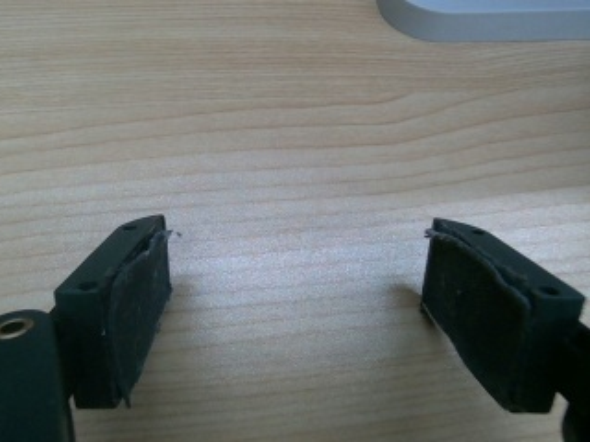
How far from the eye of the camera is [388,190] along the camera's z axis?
12.8 cm

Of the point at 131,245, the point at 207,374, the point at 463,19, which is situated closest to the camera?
the point at 131,245

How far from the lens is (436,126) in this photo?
0.466 feet

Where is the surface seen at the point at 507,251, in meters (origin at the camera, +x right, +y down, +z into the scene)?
(0.040, 0.006, 0.078)

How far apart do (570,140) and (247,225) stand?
114mm

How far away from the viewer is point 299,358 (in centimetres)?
10.1

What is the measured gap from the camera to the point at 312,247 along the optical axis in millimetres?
116

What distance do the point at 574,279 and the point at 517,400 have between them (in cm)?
6.4

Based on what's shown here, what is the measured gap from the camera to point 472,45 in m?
0.165

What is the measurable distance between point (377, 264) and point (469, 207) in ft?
0.119

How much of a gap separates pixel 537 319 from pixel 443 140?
0.281ft

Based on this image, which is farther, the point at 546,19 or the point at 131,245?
the point at 546,19

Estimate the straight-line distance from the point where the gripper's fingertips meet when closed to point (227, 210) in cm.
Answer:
2.3

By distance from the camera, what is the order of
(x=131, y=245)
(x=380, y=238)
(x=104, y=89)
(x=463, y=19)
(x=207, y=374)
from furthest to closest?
(x=463, y=19) → (x=104, y=89) → (x=380, y=238) → (x=207, y=374) → (x=131, y=245)

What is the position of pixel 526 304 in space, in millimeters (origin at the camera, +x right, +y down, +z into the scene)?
(36, 13, 66)

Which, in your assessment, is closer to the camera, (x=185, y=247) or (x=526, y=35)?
(x=185, y=247)

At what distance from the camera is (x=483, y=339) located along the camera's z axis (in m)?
0.076

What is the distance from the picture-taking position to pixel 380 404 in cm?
9.7

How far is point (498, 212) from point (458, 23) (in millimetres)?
82

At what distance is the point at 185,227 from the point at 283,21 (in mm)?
102

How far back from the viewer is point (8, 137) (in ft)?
0.413

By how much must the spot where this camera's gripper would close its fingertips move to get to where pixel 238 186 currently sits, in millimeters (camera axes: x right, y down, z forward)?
(-17, -18, 10)

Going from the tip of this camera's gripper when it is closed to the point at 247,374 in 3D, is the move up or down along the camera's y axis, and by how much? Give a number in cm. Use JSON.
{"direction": "down", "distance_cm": 3.0}

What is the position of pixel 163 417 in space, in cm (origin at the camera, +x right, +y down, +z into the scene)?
(-3.1, 4.6, 9.1)

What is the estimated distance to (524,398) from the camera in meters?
0.070

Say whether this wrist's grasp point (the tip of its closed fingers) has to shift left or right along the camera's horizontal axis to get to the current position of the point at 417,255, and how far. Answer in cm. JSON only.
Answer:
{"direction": "right", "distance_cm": 3.5}

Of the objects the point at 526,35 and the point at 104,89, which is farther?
the point at 526,35
